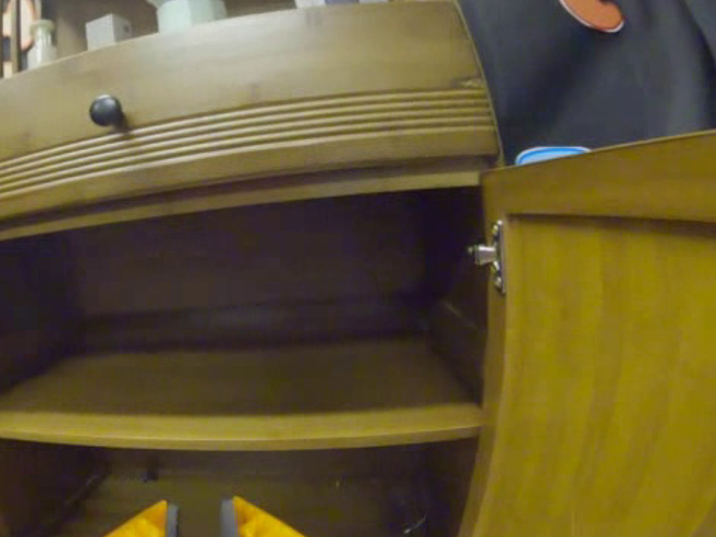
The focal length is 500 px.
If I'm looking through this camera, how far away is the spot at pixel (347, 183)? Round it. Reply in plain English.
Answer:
It's roughly 0.34m from the lens.
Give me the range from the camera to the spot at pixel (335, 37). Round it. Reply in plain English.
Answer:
It's 0.33m away.
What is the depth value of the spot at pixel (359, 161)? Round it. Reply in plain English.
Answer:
It's roughly 0.33m from the lens.
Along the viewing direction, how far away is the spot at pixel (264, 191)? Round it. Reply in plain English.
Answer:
Looks like 0.34m.
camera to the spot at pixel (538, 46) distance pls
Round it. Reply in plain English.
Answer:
Close to 0.76m.
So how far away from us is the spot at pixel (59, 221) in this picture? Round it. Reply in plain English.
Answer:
Roughly 0.32m.
